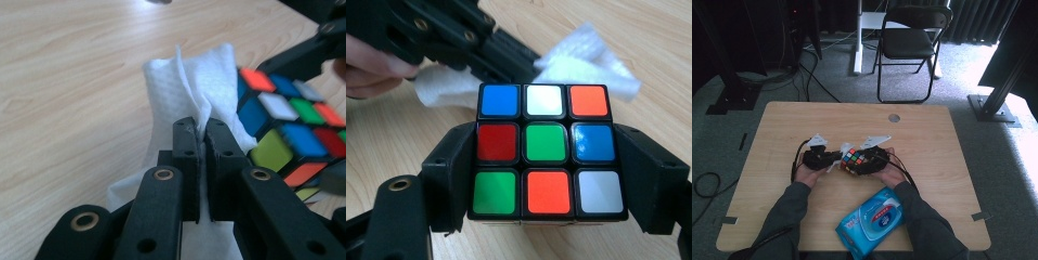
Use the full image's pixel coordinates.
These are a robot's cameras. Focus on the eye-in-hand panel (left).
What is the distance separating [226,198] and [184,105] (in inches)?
1.45

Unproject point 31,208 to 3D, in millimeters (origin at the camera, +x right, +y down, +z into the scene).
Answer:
(-83, 46, 139)

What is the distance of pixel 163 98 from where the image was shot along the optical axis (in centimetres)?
8.9

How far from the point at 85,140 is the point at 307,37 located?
389mm

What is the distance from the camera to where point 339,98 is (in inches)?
11.43

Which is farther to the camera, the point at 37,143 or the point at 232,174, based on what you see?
the point at 37,143

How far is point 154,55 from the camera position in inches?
10.13

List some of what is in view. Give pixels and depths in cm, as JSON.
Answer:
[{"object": "cube", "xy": [297, 130], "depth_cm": 8.9}]

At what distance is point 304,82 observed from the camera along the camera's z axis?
0.434ft

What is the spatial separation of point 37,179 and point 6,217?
2.6cm

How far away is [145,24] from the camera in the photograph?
0.293 m

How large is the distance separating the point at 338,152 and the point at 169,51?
0.215 m

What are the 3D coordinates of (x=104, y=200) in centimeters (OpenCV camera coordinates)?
(-4.4, 4.5, 15.1)

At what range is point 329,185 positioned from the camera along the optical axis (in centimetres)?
9.2

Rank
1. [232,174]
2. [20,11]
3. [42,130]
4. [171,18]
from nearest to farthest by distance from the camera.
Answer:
[232,174] → [42,130] → [20,11] → [171,18]

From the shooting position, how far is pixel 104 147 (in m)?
0.174

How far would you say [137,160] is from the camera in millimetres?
175

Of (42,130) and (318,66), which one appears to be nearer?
(318,66)
